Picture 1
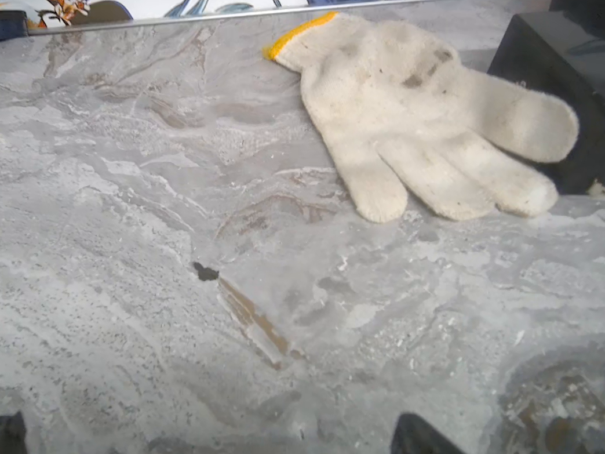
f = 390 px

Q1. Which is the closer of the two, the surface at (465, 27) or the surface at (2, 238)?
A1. the surface at (2, 238)

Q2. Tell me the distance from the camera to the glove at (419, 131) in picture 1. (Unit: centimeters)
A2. approx. 25.2 centimeters

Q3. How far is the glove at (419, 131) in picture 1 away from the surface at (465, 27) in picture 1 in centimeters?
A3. approx. 15.6 centimeters

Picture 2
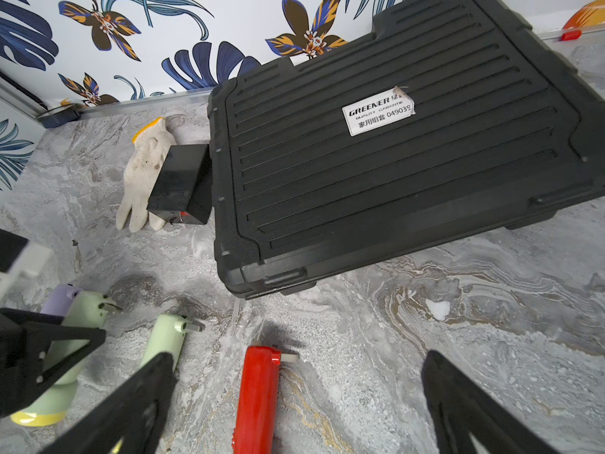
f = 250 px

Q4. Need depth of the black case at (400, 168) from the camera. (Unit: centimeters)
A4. approx. 23.3 centimeters

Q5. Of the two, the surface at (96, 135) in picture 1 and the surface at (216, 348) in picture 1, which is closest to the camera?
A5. the surface at (216, 348) in picture 1

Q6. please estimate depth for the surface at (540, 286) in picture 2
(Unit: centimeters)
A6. approx. 23.9 centimeters

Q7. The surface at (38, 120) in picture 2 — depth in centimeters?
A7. approx. 61.7 centimeters

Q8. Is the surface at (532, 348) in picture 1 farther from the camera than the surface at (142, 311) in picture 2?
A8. no

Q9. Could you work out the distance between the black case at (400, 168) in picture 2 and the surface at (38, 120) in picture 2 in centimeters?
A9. approx. 86.4 centimeters

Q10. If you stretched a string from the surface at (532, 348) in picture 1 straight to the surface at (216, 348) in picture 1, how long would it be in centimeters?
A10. approx. 12.7 centimeters

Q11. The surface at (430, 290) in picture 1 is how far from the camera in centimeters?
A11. approx. 19.6 centimeters

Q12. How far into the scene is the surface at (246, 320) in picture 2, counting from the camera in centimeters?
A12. approx. 30.1 centimeters

